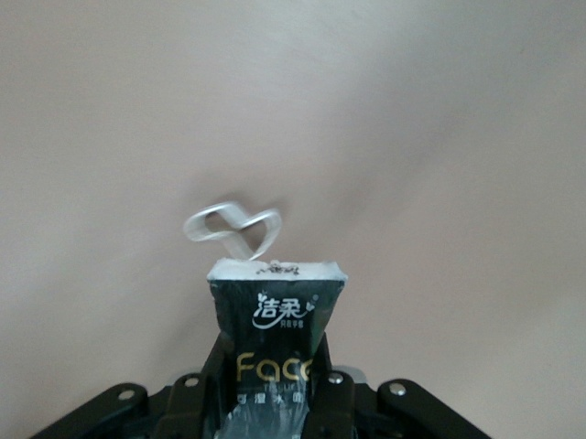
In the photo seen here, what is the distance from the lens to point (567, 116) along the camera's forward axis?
0.266 meters

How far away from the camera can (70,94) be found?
9.78 inches

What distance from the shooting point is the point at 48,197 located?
0.266m

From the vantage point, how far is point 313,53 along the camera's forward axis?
0.248 m

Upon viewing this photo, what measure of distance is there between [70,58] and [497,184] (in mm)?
327

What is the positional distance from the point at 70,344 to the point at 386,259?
0.274m

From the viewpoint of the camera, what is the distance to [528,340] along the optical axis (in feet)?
1.027

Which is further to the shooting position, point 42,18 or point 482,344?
point 482,344

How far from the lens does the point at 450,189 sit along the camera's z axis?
0.277m

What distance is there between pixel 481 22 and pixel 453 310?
0.736ft

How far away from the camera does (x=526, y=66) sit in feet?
0.840

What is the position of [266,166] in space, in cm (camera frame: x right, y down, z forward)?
(-2.1, -4.1, 26.7)

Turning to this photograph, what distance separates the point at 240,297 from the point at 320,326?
31mm

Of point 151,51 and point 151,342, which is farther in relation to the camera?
point 151,342

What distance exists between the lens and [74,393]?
1.009 feet

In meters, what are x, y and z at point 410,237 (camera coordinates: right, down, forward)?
(0.093, 0.013, 0.285)

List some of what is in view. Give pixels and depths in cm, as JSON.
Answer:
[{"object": "black packet", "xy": [276, 320], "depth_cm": 12.4}]
